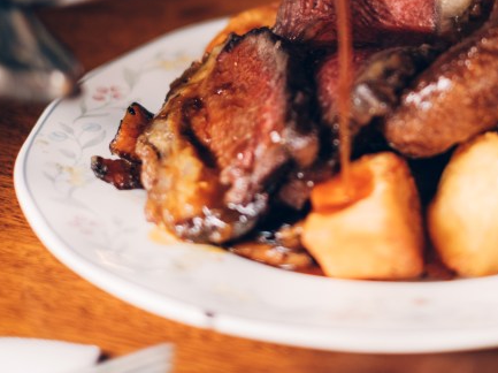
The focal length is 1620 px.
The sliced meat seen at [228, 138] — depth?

55.7 cm

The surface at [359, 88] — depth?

53.9 cm

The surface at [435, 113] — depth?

53.1 cm

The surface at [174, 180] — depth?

54.6 cm

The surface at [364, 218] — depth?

51.7 cm

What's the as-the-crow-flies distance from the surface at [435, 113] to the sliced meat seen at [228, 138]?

7.5 cm

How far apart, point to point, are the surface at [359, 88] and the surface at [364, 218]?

4.6 cm

